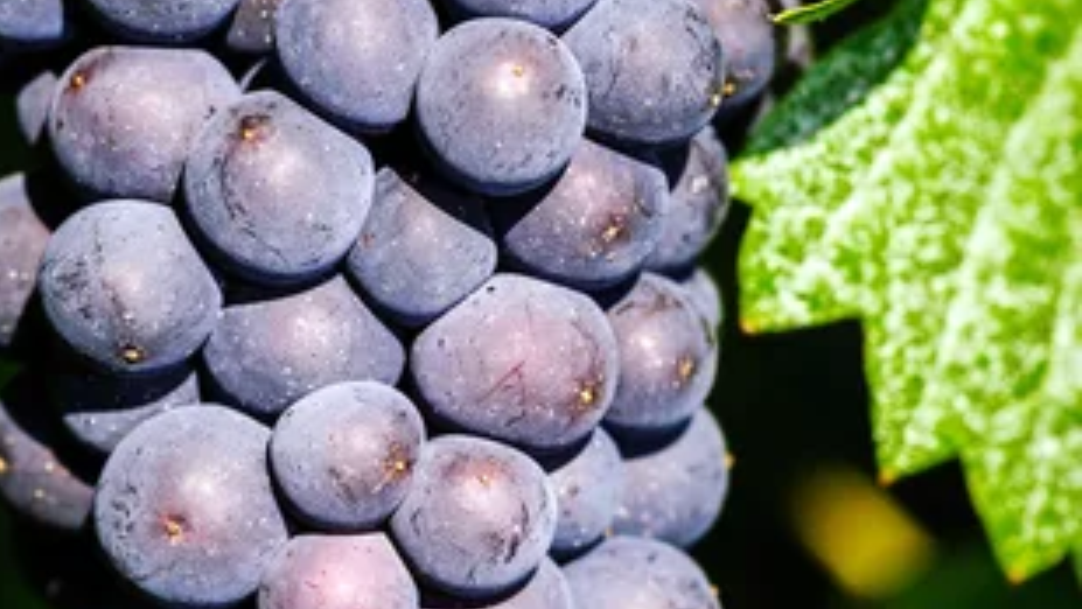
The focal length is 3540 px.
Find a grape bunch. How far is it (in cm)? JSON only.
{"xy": [383, 148], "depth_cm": 26.6}
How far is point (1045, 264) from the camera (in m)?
0.31
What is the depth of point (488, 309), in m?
0.26
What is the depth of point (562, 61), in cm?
25.8
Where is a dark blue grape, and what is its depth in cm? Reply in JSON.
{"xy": [519, 365], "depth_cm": 26.2}
